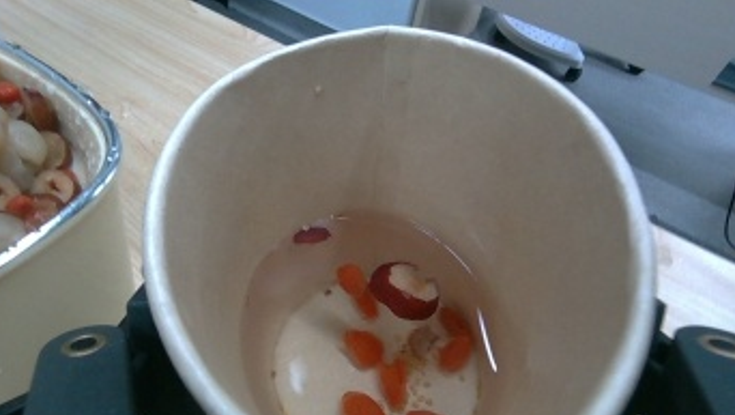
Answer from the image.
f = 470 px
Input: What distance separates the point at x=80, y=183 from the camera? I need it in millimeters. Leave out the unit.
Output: 161
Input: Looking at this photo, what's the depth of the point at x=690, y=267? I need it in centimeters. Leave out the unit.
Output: 34.7
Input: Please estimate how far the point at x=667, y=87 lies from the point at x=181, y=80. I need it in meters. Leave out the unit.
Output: 2.087
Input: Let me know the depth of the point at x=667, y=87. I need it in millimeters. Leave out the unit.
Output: 1951
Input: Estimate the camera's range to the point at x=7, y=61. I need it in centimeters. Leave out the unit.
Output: 16.9
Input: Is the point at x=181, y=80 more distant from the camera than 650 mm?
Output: No.
